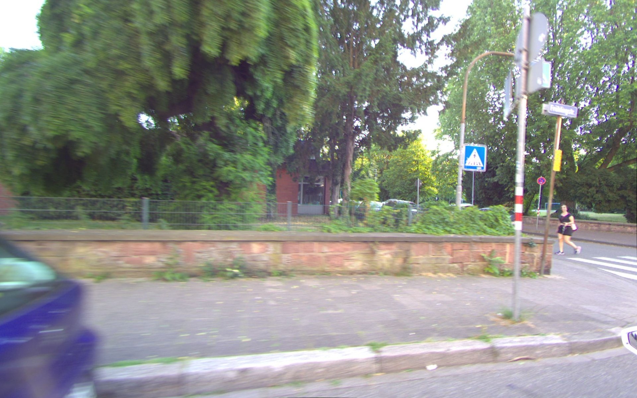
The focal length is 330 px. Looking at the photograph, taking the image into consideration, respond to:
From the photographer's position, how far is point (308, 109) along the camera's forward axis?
15.6 ft

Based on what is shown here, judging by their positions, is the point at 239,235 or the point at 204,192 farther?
the point at 204,192

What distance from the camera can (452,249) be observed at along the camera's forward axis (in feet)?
21.0

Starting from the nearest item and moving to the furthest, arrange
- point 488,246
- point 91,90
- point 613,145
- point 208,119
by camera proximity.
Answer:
point 91,90 < point 488,246 < point 208,119 < point 613,145

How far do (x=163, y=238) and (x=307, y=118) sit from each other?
290 centimetres

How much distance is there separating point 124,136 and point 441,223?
261 inches

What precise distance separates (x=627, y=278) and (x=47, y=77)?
10975 millimetres

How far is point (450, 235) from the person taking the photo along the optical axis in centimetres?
635

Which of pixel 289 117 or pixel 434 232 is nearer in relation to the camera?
pixel 289 117

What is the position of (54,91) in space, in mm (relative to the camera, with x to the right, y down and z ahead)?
(-3634, -1445, 4463)

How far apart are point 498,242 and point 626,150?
2357 centimetres

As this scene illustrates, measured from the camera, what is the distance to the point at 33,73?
173 inches

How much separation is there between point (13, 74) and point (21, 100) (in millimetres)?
861

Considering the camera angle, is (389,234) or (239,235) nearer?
(239,235)

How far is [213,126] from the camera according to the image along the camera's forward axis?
725cm

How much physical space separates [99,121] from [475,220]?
7.29m

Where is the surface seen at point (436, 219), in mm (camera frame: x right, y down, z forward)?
(2427, 368, 6890)

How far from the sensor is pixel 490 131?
1034 inches

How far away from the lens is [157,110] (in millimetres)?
7506

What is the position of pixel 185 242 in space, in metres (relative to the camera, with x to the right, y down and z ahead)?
(-2.15, 0.63, 5.21)

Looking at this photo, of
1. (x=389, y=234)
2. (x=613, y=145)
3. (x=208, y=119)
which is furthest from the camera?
(x=613, y=145)

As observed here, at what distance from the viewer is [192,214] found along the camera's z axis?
6916 millimetres

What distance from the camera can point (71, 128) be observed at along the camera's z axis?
179 inches
